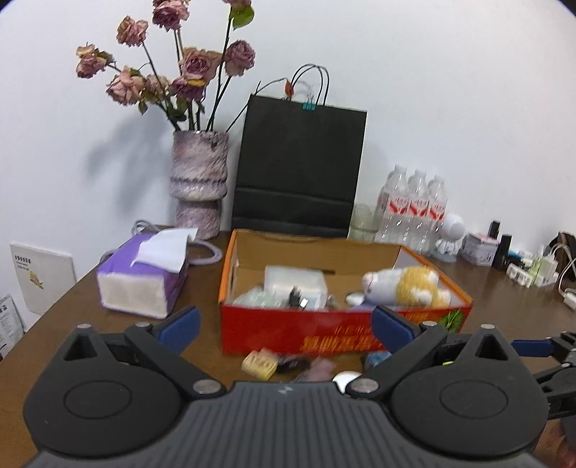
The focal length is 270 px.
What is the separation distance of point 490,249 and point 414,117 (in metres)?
0.468

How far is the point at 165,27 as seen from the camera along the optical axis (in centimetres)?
31.2

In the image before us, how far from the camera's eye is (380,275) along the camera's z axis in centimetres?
37.8

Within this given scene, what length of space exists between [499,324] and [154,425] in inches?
22.09

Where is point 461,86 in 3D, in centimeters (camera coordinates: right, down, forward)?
(52.0, -46.2, 57.1)

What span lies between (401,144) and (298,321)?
0.584 m

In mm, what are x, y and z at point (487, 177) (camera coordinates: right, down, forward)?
(646, -209, 668)

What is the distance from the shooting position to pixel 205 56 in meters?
0.362

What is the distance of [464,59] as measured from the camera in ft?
1.762

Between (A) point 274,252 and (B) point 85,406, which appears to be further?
(A) point 274,252

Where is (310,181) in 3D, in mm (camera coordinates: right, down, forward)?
(50, -126, 554)

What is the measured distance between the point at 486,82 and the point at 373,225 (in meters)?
0.628

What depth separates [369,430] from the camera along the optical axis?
4.4cm

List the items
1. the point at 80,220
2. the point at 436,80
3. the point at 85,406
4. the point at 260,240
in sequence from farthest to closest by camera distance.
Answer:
the point at 80,220
the point at 436,80
the point at 260,240
the point at 85,406

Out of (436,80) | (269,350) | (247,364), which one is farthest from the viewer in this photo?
(436,80)

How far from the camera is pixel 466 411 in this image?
4.1 cm

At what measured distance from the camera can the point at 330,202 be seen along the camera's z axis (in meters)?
0.564

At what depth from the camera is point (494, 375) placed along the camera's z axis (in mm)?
50

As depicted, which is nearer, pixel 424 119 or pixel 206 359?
pixel 206 359

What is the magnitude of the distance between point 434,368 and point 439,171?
2.493 feet

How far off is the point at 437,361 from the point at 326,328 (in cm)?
20.0

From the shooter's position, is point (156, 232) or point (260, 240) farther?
point (156, 232)

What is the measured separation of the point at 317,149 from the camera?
0.535 m
